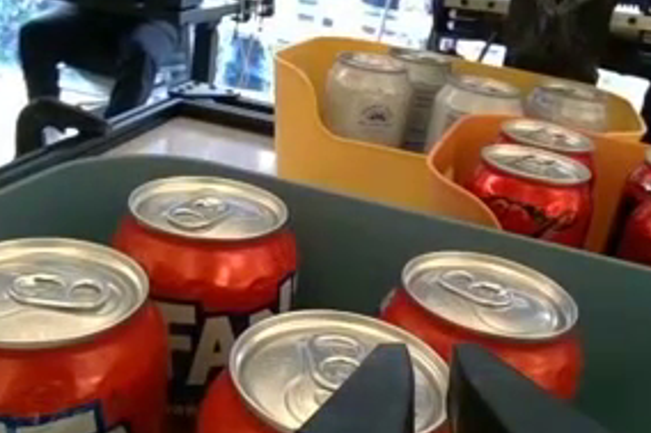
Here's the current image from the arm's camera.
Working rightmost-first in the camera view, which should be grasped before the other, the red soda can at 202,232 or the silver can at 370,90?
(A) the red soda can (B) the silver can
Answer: B
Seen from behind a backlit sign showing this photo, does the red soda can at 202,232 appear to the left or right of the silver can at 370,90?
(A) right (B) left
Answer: A
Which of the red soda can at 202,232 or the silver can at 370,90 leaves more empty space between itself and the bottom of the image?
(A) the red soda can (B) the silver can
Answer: B
